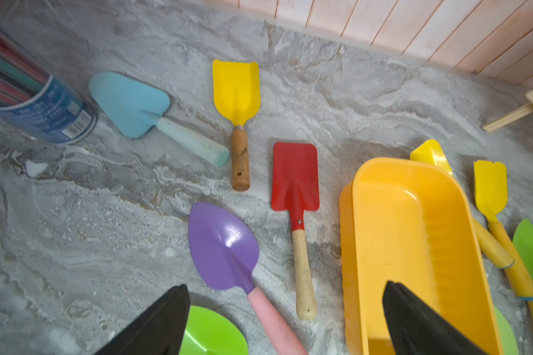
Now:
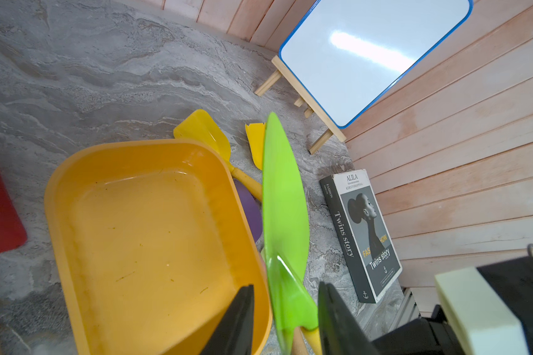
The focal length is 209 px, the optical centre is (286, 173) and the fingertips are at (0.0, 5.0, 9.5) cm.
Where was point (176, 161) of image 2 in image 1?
[408, 181]
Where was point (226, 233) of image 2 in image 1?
[443, 264]
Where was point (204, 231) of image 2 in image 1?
[418, 252]
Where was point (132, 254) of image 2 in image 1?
[366, 244]
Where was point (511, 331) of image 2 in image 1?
out of view
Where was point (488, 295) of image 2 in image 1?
out of view
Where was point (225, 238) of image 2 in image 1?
[440, 269]
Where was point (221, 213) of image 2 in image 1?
[441, 242]
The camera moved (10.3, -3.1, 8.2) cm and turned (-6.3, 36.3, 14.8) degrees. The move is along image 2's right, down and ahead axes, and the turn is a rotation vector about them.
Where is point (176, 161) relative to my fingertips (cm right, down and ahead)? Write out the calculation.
Match in image 1: (408, 181)
Lens distortion: small
With the camera's turn undone = (408, 181) rotated by (6.3, -36.3, -14.8) degrees = (261, 147)
Parallax in x = 261 - 176 = 85 px
Pixels from centre = 261 - 286 = -25 px
Depth = (focal length * move right - pixels from centre * move ahead) / parallax = (209 * 10.3 - (-25) * 8.2) / 85 = (2152.7 - (-205)) / 85 = 2357.7 / 85 = 27.7 cm
Right of the camera = (x - centre x) * depth / focal length = (176 - 286) * 27.7 / 209 = -14.6 cm
Down from the camera = (y - centre y) * depth / focal length = (161 - 173) * 27.7 / 209 = -1.6 cm
From the fingertips = (right, down, depth) - fingertips = (-14.6, -1.6, 27.7) - (0.0, 5.0, 9.5) = (-14.6, -6.6, 18.2) cm
Between the fingers? no
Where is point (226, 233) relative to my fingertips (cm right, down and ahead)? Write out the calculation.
Match in image 1: (443, 264)
Lens distortion: small
With the camera's turn undone = (443, 264) rotated by (6.3, -36.3, -14.8) degrees = (298, 204)
Parallax in x = 298 - 226 = 72 px
Pixels from centre = 298 - 286 = 12 px
Depth = (focal length * move right - pixels from centre * move ahead) / parallax = (209 * 10.3 - 12 * 8.2) / 72 = (2152.7 - 98.4) / 72 = 2054.3 / 72 = 28.5 cm
Right of the camera ~ -8.2 cm
Down from the camera ~ 7.6 cm
From the fingertips = (right, down, depth) - fingertips = (-8.2, 7.6, 28.5) - (0.0, 5.0, 9.5) = (-8.2, 2.6, 19.0) cm
Between the fingers? no
